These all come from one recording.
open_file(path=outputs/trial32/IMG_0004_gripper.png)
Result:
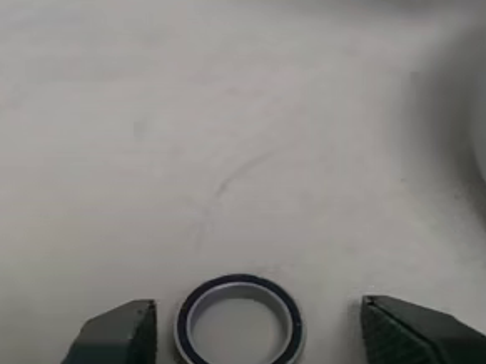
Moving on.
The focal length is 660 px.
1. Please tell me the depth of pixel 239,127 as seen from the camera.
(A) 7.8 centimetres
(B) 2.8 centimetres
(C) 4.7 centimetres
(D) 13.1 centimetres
D
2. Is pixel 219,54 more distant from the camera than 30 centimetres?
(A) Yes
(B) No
B
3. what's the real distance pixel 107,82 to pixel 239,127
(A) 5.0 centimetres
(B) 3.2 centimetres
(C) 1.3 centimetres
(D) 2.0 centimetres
B
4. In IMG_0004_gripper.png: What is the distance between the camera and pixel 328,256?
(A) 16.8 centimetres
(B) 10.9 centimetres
B
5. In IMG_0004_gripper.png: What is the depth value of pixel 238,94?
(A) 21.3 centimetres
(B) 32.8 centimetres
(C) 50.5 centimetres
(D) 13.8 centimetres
D
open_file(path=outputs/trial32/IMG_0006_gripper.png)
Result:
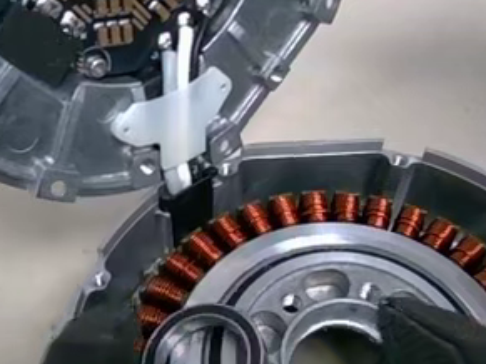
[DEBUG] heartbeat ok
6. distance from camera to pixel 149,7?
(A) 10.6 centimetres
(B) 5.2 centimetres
A
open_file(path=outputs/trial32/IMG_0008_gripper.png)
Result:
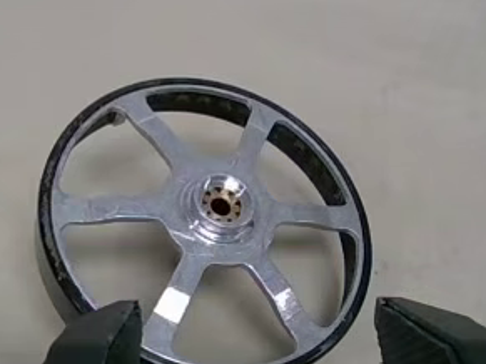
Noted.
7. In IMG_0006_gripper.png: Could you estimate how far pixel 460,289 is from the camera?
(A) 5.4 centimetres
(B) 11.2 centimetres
B
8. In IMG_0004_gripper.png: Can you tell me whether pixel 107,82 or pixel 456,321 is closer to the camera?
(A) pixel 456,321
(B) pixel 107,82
A
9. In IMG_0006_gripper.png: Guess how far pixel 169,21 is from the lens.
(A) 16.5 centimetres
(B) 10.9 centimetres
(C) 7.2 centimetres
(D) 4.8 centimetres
B
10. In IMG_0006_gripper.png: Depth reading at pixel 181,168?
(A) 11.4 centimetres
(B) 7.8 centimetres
A
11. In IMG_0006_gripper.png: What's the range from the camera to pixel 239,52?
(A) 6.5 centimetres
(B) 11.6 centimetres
B
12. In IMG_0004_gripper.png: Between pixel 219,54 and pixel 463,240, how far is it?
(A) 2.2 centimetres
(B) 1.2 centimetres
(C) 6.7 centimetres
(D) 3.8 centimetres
C
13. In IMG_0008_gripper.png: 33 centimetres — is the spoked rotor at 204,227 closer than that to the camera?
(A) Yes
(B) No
A
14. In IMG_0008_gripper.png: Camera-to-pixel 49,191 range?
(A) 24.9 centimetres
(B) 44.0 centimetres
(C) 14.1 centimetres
C
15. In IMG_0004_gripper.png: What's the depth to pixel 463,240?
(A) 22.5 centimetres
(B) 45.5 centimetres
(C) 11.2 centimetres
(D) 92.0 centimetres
C
